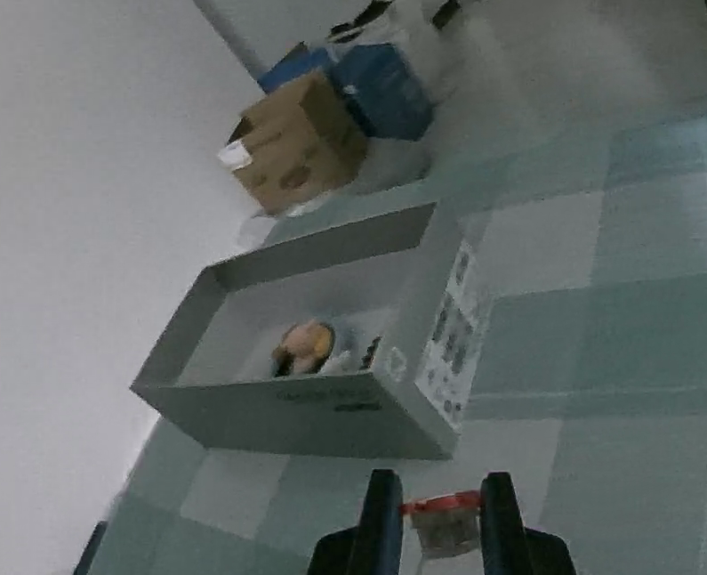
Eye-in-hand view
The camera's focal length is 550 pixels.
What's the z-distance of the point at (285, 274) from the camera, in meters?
0.326

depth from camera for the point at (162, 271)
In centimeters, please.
118.2

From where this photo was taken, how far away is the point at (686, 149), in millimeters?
261

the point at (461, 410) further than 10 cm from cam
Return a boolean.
true

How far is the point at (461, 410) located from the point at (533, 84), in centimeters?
138.6

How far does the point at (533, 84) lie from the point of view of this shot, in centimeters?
138.9

